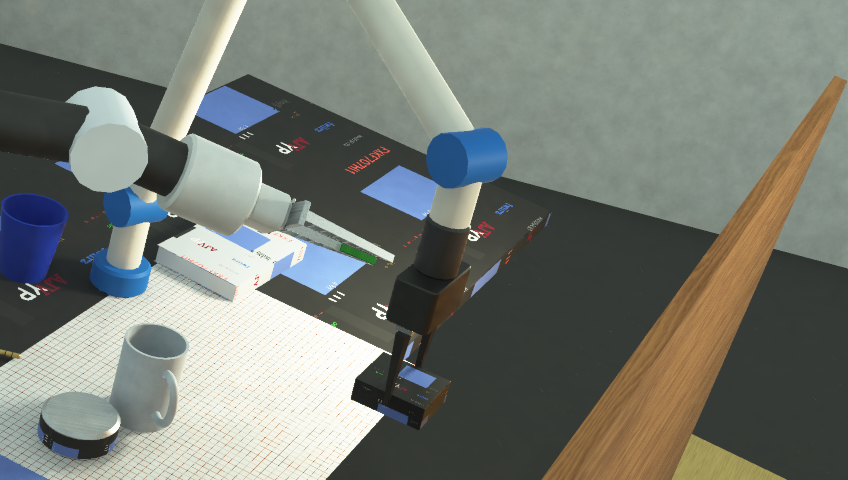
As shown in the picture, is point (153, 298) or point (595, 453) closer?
point (595, 453)

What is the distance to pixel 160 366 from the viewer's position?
172.0 centimetres

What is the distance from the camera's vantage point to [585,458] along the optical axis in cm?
122.9

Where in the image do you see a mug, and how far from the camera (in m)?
[149, 377], 1.724 m

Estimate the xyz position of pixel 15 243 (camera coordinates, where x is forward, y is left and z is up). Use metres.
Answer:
(1.925, 0.500, -0.004)

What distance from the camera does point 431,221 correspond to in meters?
1.602

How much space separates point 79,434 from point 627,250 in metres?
3.370

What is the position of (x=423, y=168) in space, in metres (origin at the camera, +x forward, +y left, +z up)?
(2.624, 0.001, 0.119)

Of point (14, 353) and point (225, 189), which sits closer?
point (225, 189)

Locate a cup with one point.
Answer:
(29, 236)

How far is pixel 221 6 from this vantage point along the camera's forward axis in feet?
5.842

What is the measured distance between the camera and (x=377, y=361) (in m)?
1.710

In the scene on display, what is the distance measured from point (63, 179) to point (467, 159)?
878mm

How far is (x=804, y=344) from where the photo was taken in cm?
465.3

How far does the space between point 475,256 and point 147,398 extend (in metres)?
0.772

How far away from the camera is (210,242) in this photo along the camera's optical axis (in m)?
2.134

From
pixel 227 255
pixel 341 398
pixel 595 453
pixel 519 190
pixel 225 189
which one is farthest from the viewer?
pixel 519 190

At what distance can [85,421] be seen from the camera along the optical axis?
1686mm

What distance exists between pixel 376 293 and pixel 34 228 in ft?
1.658
